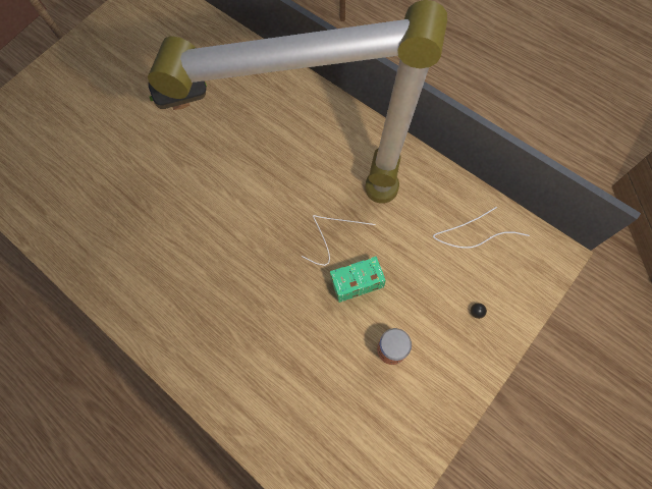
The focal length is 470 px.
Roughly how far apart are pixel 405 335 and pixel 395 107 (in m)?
0.509

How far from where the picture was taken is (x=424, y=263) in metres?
1.258

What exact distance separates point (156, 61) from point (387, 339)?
74.3 cm

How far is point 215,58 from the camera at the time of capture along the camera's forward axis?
80.2 cm

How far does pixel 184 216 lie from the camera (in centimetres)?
133.8

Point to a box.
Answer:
[358,279]

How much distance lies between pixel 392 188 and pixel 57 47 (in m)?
1.226

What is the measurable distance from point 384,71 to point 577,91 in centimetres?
134.8

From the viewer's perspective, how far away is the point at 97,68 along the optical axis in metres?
1.533

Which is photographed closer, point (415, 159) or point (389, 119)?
point (389, 119)

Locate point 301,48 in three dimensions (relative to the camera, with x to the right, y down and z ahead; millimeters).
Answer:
(-42, -328, 784)

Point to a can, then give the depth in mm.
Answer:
(394, 346), 1079 mm

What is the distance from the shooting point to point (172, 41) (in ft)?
2.674

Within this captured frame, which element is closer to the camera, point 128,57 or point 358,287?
point 358,287

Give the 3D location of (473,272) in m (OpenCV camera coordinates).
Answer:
(0.390, 0.074, 1.243)

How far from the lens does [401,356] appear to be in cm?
107.2

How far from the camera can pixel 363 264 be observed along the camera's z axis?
1.190 metres

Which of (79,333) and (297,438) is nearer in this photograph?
(297,438)

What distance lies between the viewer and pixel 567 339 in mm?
1827
